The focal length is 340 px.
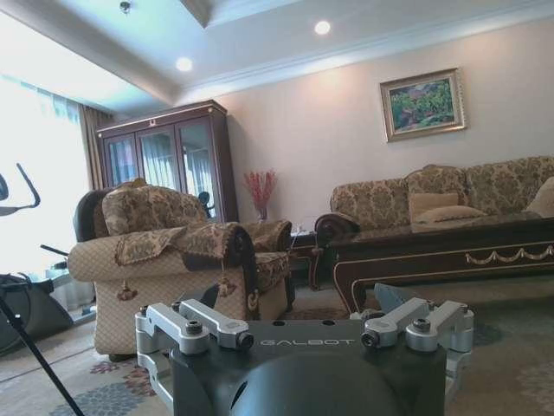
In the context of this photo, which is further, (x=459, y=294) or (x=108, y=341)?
(x=459, y=294)

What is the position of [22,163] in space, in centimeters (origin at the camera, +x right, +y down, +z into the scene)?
(-246.0, -48.0, 327.0)

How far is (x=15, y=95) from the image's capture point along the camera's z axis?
10.922ft

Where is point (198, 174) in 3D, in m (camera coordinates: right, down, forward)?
(-0.873, -0.424, 3.778)

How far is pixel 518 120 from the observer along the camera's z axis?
10.931 ft

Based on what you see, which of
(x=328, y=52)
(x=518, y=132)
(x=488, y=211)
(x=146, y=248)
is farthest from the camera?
(x=328, y=52)

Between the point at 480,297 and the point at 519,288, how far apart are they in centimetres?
34.6

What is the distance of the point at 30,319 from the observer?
2.345m

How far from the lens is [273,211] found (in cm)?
393.4

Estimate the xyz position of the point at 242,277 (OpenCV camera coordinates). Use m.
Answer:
(-0.170, 0.316, 1.667)

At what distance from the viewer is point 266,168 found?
13.008 ft

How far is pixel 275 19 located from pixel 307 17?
11.87 inches

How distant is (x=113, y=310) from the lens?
1.782 metres

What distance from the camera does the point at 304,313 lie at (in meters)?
2.306

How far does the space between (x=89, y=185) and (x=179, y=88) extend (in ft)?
5.220

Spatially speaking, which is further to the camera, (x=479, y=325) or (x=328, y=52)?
(x=328, y=52)

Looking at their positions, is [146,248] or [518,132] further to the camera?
[518,132]

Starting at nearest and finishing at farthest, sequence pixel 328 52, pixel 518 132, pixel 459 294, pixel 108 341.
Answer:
1. pixel 108 341
2. pixel 459 294
3. pixel 518 132
4. pixel 328 52

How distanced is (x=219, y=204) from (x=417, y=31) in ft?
9.134

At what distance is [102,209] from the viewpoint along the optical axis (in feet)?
5.996

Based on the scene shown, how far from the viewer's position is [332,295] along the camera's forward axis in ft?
9.087

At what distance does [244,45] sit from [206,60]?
1.583 feet

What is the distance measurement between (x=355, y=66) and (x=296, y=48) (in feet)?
2.213
